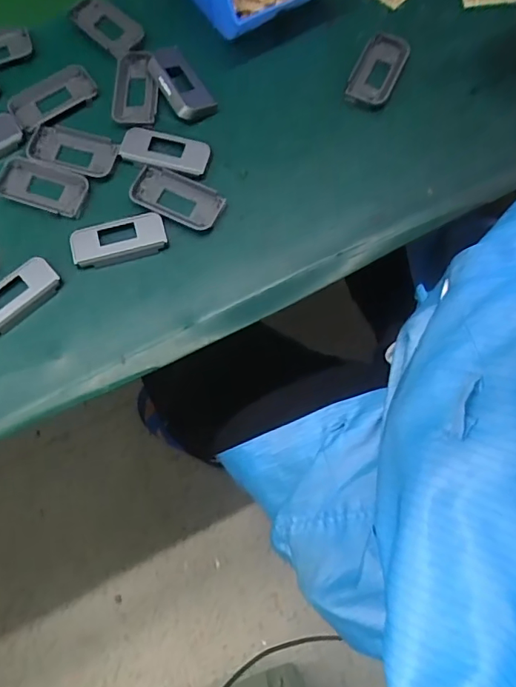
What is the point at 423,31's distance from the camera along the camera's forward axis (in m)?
0.466

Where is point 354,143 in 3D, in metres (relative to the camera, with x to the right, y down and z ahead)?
(0.082, -0.171, 0.438)

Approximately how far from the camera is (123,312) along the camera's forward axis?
40.6 cm

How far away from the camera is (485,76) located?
44.5 centimetres

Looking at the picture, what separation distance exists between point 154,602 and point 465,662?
908mm

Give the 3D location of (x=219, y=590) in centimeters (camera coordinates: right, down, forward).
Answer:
(-7.5, 47.5, 98.7)

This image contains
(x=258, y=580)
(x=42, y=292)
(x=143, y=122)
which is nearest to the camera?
(x=42, y=292)

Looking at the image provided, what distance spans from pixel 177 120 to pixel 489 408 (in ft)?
1.153

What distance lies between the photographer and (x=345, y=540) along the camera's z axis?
1.478 ft

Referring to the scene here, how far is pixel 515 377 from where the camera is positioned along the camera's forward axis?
0.236 meters

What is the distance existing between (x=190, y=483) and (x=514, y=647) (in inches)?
36.29

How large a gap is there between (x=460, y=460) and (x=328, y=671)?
92.2 centimetres

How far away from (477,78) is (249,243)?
9.76 inches

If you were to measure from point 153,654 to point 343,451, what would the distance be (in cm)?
76.0

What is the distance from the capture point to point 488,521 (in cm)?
22.8

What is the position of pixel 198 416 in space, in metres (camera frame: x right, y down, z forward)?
(-0.084, 0.103, 0.722)

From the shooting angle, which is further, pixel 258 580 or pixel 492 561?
pixel 258 580

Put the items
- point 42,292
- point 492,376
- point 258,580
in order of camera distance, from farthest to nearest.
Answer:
1. point 258,580
2. point 42,292
3. point 492,376

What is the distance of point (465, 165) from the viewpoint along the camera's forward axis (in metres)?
0.433

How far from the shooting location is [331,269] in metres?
0.408

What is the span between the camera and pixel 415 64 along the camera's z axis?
454mm

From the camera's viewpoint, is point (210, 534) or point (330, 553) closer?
point (330, 553)

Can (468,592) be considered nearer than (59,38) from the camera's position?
Yes
